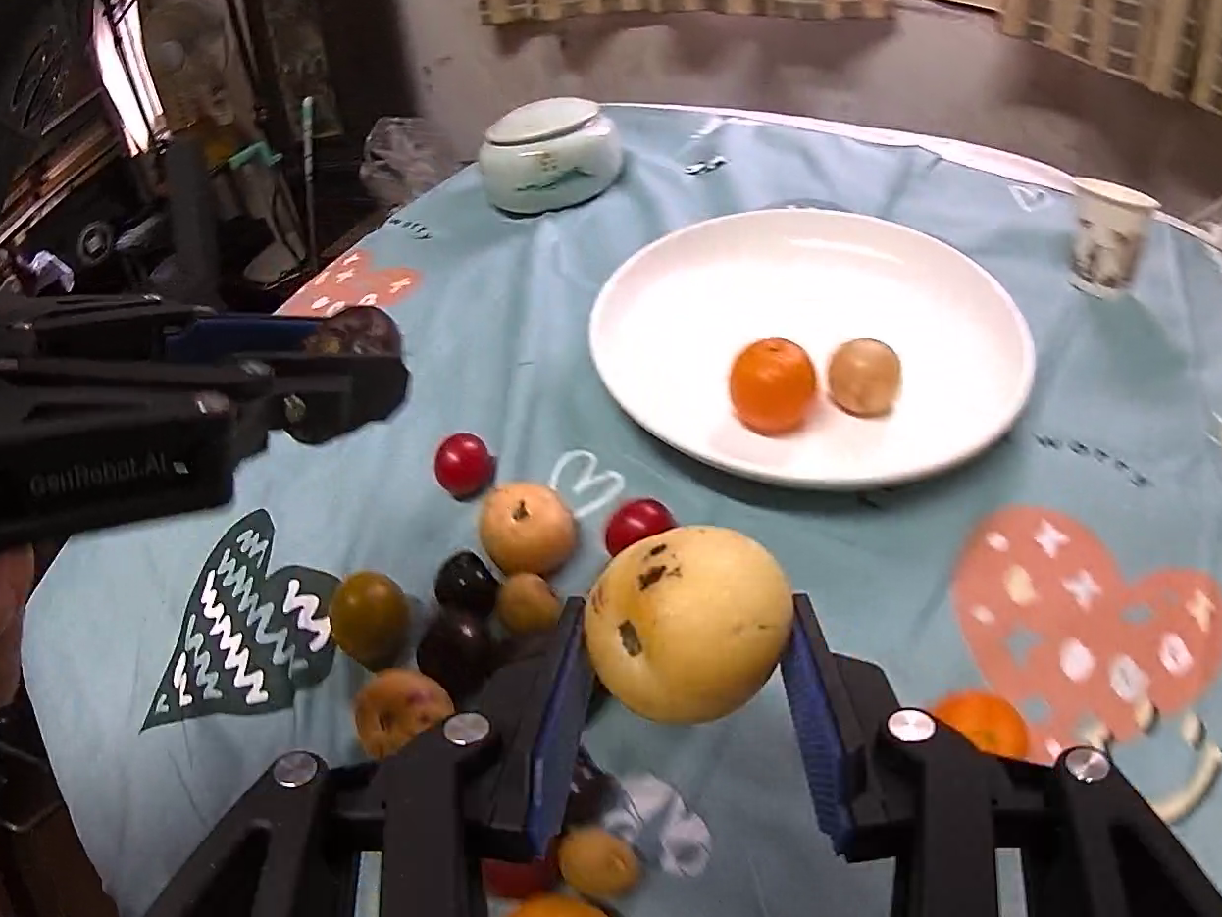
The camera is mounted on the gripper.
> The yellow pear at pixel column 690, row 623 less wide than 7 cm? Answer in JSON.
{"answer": true}
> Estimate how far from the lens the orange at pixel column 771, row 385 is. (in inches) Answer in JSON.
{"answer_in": 11.2}
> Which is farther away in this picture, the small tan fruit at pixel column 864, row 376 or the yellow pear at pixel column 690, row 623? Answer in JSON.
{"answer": "small tan fruit"}
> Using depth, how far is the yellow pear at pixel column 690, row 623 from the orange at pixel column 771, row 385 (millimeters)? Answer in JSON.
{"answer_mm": 204}
